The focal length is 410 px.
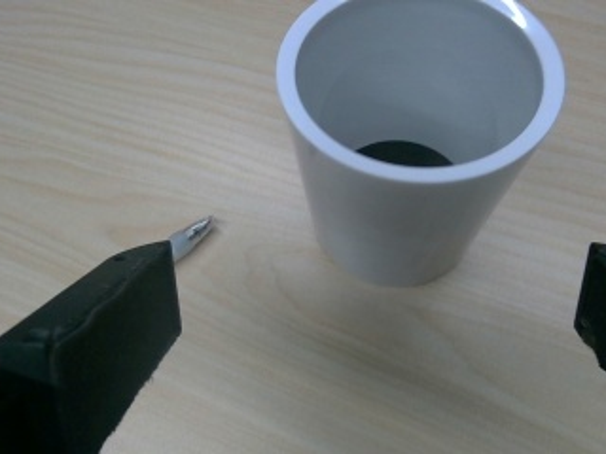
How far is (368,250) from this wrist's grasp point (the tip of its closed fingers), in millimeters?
45

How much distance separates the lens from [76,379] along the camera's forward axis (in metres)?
0.061

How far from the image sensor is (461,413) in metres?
0.164

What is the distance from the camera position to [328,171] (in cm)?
11.9

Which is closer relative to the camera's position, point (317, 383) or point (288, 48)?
point (288, 48)

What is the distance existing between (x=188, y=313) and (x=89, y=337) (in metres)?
0.137

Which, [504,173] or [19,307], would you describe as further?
[19,307]

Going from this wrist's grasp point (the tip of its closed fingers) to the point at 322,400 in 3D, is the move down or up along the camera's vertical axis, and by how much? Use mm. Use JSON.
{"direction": "down", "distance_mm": 65}

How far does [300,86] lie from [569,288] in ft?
0.497

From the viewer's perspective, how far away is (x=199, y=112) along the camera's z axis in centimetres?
25.1

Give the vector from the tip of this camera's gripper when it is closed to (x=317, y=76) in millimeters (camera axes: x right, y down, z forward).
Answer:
(-14, -63, 39)

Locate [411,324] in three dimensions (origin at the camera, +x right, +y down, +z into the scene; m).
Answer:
(0.049, 0.044, 0.182)

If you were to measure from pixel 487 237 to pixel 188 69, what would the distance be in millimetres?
207

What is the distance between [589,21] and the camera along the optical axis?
9.76 inches

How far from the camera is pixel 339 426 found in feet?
0.551

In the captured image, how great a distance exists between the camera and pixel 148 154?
0.241 m

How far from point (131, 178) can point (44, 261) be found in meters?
0.059

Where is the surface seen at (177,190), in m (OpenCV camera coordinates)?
(-0.067, -0.020, 0.228)

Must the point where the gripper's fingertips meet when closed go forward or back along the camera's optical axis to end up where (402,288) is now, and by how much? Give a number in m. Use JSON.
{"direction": "forward", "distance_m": 0.078}

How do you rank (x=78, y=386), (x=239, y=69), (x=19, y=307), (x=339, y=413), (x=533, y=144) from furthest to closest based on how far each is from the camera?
(x=239, y=69) → (x=19, y=307) → (x=339, y=413) → (x=533, y=144) → (x=78, y=386)

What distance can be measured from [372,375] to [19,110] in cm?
26.1

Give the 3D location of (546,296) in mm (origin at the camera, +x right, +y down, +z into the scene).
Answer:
(112, 32, 179)

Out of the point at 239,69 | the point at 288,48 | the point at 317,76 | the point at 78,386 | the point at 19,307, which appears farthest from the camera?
the point at 239,69

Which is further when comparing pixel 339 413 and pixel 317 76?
pixel 339 413

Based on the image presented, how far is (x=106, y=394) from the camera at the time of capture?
0.068 metres

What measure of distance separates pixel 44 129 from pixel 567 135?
30.2 centimetres

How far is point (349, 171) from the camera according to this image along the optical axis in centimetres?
11.1
